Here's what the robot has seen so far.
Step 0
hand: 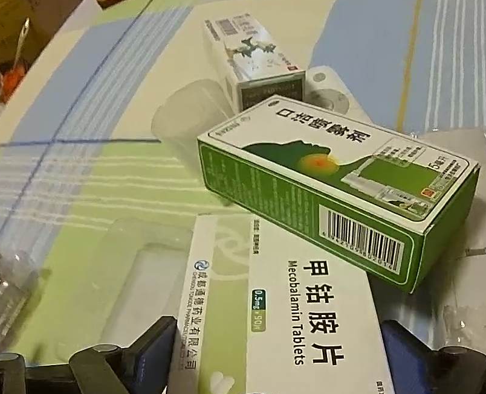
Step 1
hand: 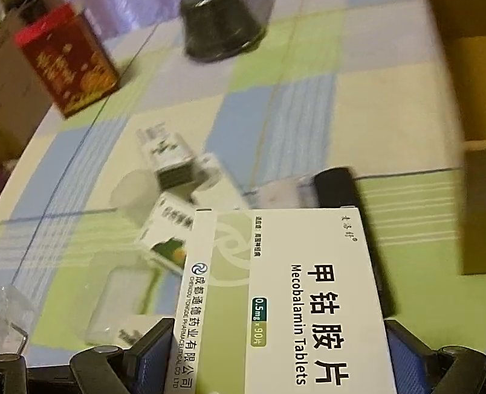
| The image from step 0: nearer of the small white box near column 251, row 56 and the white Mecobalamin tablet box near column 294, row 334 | white Mecobalamin tablet box |
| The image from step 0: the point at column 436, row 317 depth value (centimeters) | 16.8 |
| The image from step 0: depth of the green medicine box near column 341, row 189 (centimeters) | 16.4 |
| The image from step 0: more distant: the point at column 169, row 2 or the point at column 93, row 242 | point at column 169, row 2 |
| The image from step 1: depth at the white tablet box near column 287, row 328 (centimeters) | 12.3 |
